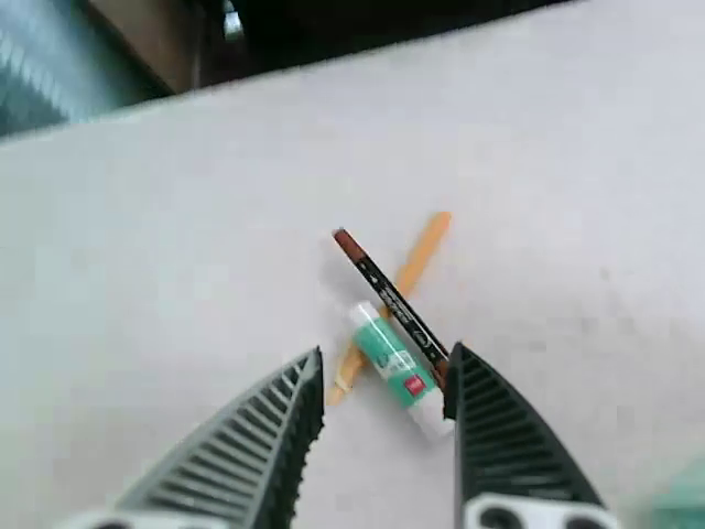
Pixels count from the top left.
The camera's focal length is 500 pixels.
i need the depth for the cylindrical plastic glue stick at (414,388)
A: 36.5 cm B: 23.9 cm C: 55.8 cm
B

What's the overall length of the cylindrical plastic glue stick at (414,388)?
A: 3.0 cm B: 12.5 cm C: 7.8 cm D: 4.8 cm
C

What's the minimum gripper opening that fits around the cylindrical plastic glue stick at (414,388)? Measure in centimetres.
1.7 cm

